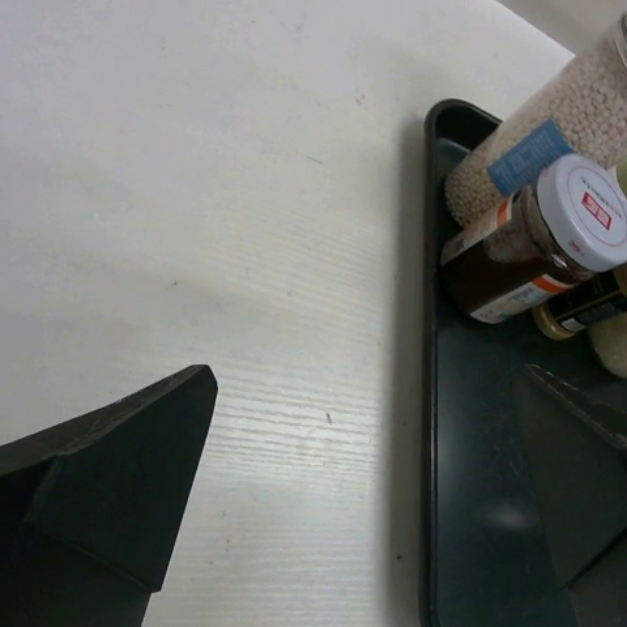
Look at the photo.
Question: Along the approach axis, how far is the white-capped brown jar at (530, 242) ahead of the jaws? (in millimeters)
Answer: Approx. 109 mm.

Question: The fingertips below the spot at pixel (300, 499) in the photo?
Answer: No.

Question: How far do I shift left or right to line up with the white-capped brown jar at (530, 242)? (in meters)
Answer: Around 0.081 m right.

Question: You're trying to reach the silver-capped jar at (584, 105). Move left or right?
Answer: I'm going with right.

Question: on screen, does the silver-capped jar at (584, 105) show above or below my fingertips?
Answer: The silver-capped jar at (584, 105) appears above the fingertips in the picture.

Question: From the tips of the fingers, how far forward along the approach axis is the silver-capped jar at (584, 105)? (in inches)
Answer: 6.3 in along the approach axis.

